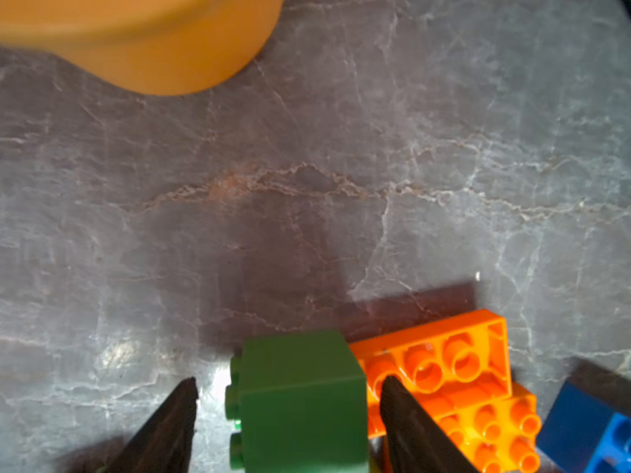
The range from the camera to the green brick at <300, 413> is 79 mm.
Seen from the camera, the orange brick at <443, 365> lies at a depth of 117 mm.
Relative to the camera, point <540, 16> sits at a depth of 118 mm.
